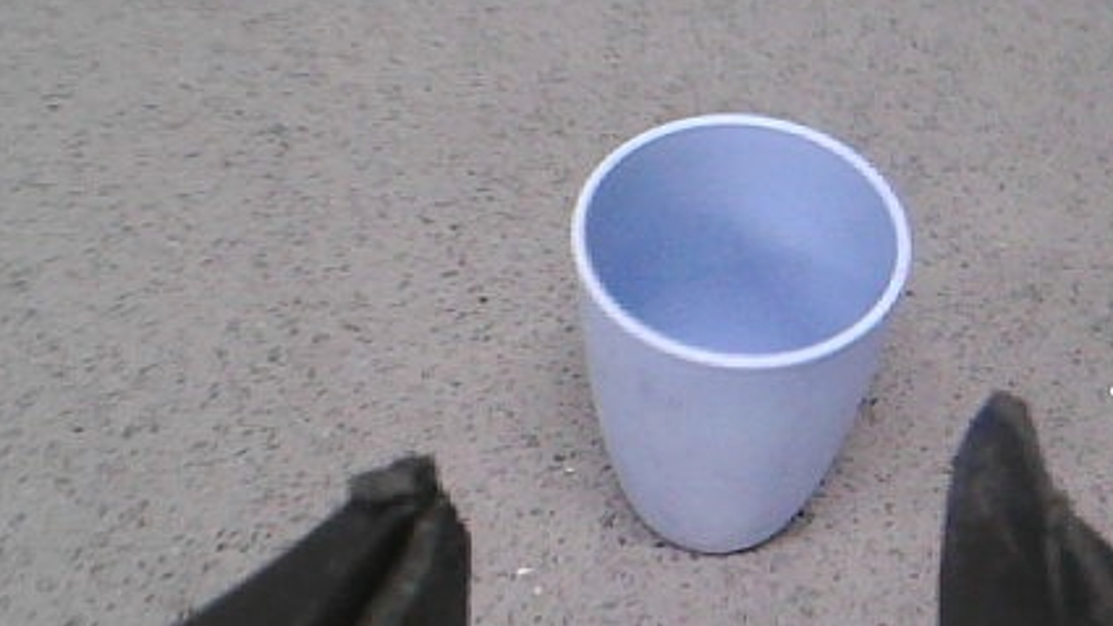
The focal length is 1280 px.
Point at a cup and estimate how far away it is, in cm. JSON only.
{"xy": [737, 242], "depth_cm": 34.8}
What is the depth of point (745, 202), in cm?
33.8
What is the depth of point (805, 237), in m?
0.339
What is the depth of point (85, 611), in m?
0.337
